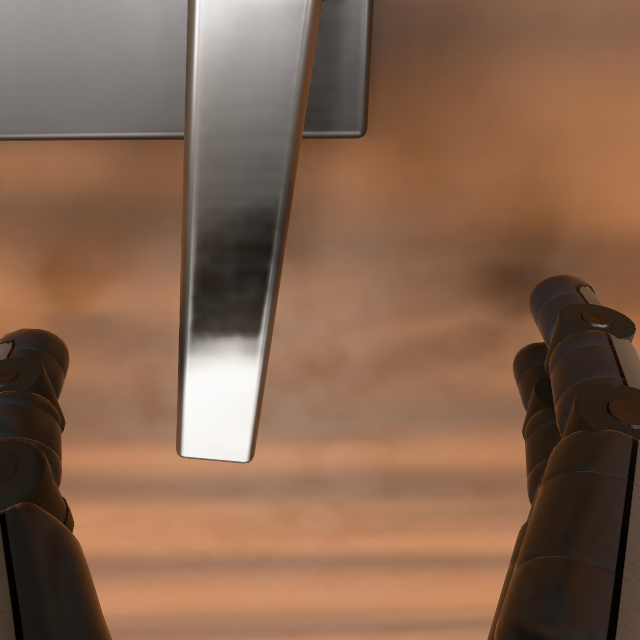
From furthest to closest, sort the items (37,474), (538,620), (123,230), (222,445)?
1. (123,230)
2. (222,445)
3. (37,474)
4. (538,620)

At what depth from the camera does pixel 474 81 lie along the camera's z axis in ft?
0.338

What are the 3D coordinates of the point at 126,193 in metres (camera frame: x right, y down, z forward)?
(-0.046, -0.030, 0.113)

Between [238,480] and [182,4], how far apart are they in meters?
0.141

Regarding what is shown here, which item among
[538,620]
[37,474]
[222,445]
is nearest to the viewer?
[538,620]

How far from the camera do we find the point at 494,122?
108mm

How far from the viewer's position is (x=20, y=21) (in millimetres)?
84

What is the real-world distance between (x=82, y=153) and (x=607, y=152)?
0.122 m

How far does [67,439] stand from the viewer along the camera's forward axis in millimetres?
154

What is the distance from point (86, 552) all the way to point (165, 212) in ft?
0.485

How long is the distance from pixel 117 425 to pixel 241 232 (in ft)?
0.353

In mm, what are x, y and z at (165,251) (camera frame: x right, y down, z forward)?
(-39, -18, 121)

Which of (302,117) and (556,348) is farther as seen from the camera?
(556,348)

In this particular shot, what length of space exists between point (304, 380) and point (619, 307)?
9.3 cm

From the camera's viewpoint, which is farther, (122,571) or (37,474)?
(122,571)

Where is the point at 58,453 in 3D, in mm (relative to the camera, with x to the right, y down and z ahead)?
(-48, 25, 88)

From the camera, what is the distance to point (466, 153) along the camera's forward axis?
4.37 inches

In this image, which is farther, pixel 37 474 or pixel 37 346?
pixel 37 346

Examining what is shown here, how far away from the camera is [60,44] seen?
0.086 m

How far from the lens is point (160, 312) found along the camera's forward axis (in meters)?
0.131

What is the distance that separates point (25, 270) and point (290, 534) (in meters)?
0.132

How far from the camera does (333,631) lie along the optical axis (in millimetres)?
227

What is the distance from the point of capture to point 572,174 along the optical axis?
0.376 ft
